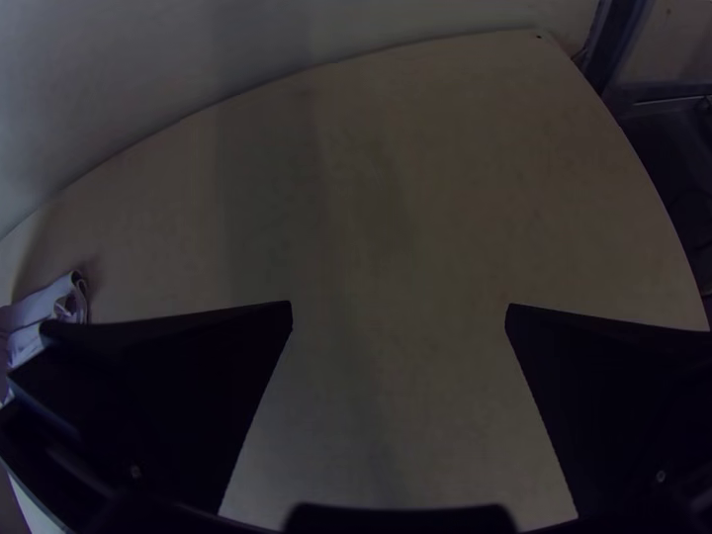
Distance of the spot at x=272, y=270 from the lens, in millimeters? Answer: 283 millimeters.
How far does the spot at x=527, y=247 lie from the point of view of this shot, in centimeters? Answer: 24.4 centimeters.
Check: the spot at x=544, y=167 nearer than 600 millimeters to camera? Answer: Yes.
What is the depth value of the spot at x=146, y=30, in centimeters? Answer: 24.9 centimeters.
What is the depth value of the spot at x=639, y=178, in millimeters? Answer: 233 millimeters.
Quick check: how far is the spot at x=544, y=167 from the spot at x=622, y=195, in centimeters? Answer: 8.3 centimeters.
